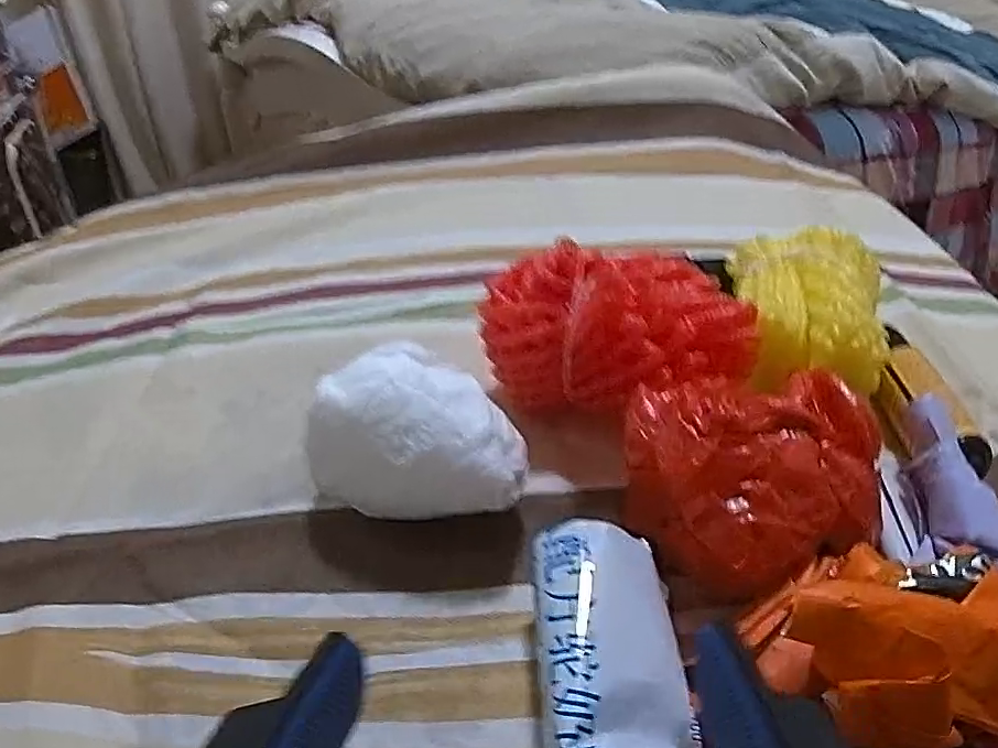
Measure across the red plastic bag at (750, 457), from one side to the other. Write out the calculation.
Real span ≈ 4.7 cm
Edges: (743, 386), (764, 591)
Span in the image = sqrt((764 - 743)^2 + (591 - 386)^2) = 206 px
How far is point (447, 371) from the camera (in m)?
0.165
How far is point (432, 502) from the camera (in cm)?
16.1
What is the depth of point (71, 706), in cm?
14.0
